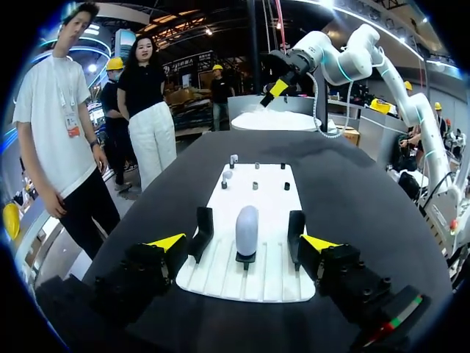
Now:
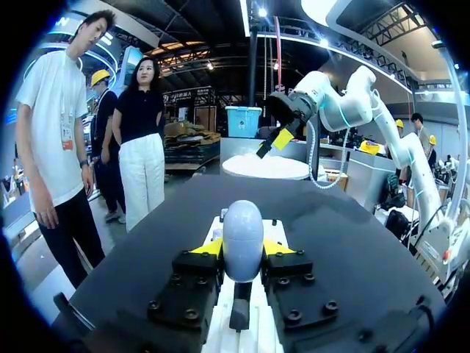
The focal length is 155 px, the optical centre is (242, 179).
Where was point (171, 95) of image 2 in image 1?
[172, 65]
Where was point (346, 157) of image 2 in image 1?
[358, 114]
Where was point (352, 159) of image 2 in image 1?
[363, 117]
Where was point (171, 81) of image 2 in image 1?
[170, 52]
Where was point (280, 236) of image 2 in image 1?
[289, 178]
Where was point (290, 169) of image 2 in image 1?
[299, 122]
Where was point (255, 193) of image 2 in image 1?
[264, 143]
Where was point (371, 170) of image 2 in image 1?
[382, 128]
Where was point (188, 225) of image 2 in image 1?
[199, 174]
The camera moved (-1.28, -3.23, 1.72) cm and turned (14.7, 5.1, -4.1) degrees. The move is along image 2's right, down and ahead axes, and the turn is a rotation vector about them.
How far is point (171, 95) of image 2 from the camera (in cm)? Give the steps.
Same point in image 1: (172, 65)
Lens distortion: too large to triangulate
Estimated depth ≈ 480.2 cm
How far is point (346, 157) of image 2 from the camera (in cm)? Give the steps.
Same point in image 1: (358, 114)
Lens distortion: too large to triangulate
Estimated depth ≈ 227.5 cm
